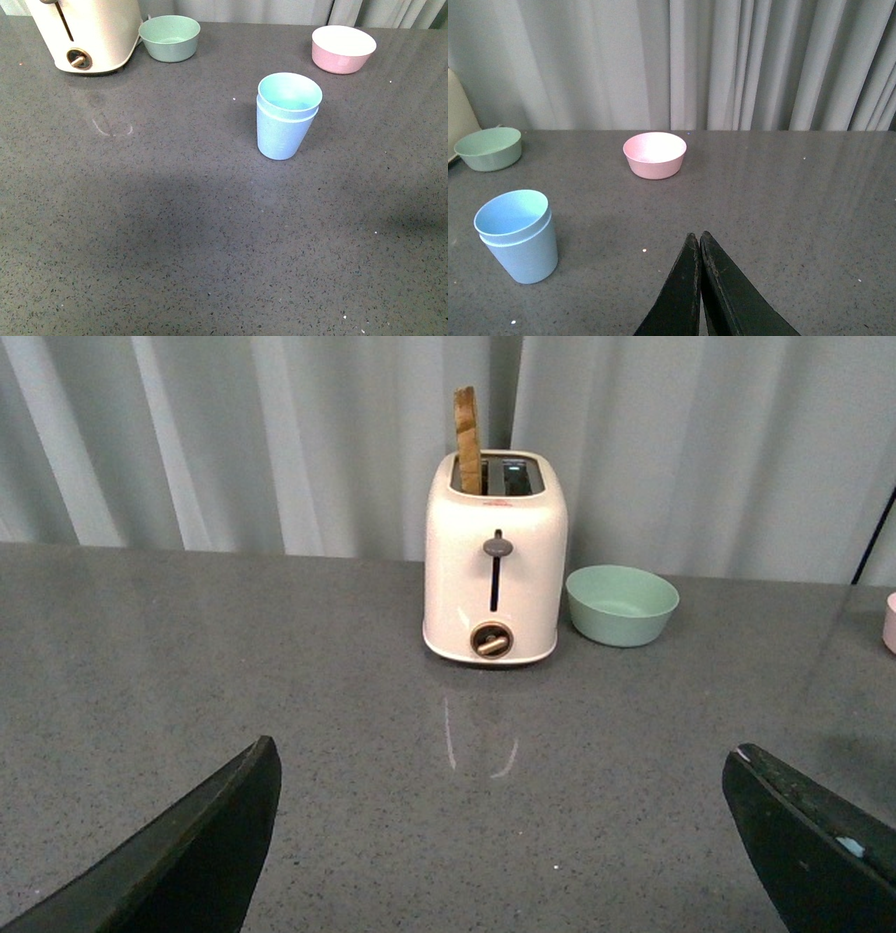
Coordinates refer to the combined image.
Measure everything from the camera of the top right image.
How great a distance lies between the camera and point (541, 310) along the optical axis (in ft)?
1.067

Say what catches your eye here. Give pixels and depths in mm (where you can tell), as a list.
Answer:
- mint-green bowl (487, 147)
- toaster (452, 115): 609 mm
- counter (792, 200): 490 mm
- nested blue cups (517, 233): 301 mm
- pink bowl (654, 153): 613 mm

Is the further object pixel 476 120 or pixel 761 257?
pixel 476 120

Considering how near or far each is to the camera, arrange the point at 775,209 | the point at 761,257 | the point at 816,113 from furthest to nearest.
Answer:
the point at 816,113, the point at 775,209, the point at 761,257

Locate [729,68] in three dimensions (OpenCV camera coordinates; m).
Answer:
(0.123, -0.211, 0.627)

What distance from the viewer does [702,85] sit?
686 mm

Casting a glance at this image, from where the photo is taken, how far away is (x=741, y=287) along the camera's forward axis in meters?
0.071

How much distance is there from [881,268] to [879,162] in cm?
30.8

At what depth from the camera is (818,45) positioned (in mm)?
615

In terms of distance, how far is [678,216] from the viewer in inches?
18.04

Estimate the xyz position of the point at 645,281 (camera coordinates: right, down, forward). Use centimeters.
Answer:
(-3.2, 14.0, 35.7)

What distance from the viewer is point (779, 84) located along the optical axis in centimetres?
67.3

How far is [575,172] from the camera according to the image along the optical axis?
0.569 metres

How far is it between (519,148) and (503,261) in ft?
1.154

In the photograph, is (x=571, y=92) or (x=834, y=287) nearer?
(x=834, y=287)

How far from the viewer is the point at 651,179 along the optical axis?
0.543 metres

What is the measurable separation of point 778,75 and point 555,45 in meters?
0.494

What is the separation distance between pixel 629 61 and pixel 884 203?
557mm
